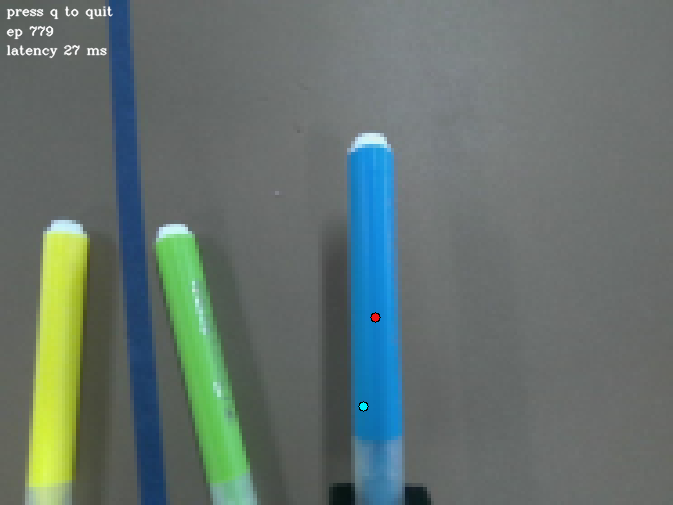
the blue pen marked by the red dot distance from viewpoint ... 14.4 cm.
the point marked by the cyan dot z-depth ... 14.3 cm.
